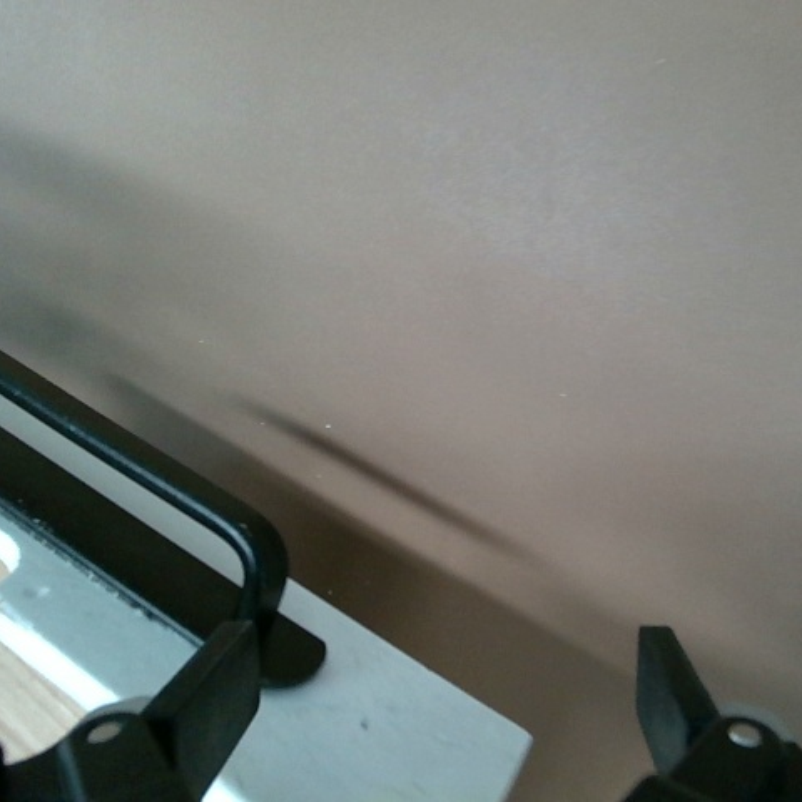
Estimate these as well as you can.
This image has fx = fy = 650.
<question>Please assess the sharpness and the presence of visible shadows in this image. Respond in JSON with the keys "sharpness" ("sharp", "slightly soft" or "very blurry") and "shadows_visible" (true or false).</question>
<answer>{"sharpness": "slightly soft", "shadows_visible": true}</answer>
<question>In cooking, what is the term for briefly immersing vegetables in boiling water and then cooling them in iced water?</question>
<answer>Blanching</answer>
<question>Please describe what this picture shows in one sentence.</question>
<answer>The picture shows two black gripper jaws at the lower edge of the view, with a pale, flat-surfaced object bearing a curved black bar at the lower left, against a plain brownish-grey surface marked by soft shadows.</answer>
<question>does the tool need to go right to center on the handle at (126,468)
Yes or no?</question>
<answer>no</answer>
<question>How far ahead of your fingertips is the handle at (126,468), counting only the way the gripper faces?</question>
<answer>33 mm</answer>
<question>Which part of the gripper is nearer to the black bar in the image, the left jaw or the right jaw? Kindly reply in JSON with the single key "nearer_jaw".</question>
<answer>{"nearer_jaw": "left"}</answer>
